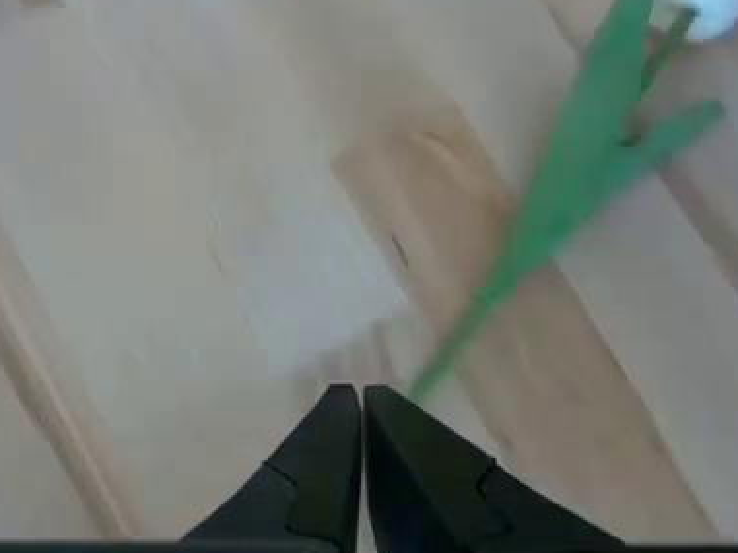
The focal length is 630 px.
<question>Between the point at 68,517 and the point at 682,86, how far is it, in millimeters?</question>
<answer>214 millimeters.</answer>
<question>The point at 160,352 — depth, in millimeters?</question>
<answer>157 millimeters.</answer>
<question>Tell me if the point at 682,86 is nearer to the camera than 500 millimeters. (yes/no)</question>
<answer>Yes.</answer>
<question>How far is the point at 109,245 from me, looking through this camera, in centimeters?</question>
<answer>16.1 centimeters.</answer>
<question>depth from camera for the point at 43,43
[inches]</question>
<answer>6.7 inches.</answer>
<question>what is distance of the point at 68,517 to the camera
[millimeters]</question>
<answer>144 millimeters.</answer>
